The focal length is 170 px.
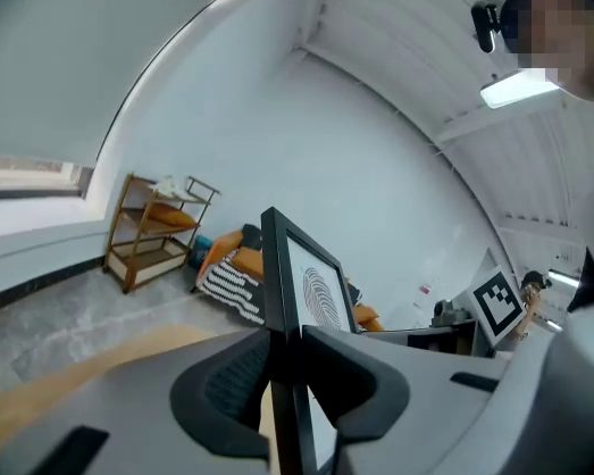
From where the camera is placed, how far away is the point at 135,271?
94.7 centimetres

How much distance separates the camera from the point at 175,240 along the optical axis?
1583mm

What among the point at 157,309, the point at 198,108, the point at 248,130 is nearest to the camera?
the point at 157,309

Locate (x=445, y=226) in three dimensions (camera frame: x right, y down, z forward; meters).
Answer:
(2.485, -0.196, 2.390)

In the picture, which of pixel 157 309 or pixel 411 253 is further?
pixel 411 253

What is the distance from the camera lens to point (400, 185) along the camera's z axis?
2.257 metres

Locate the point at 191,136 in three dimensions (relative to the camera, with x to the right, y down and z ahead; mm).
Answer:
(-1001, -980, 1356)

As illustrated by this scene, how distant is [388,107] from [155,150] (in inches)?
122.22

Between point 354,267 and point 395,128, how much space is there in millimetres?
2170

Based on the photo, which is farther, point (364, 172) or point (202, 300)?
point (364, 172)

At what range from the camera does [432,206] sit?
7.662ft

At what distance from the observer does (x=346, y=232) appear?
222.4cm

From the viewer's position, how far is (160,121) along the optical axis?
1052 millimetres

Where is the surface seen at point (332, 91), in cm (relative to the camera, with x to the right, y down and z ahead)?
(52.4, -209.2, 203.2)

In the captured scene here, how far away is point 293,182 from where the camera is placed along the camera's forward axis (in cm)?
211.2

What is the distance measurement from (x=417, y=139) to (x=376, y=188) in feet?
3.948

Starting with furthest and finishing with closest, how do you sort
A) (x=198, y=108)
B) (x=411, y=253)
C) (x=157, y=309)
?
(x=411, y=253) → (x=198, y=108) → (x=157, y=309)

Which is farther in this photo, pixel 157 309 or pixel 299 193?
pixel 299 193

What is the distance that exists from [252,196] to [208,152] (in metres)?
0.767

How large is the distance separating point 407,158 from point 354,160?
891 mm

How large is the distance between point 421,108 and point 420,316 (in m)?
3.235

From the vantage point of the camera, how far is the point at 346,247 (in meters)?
2.236

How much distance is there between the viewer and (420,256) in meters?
2.358
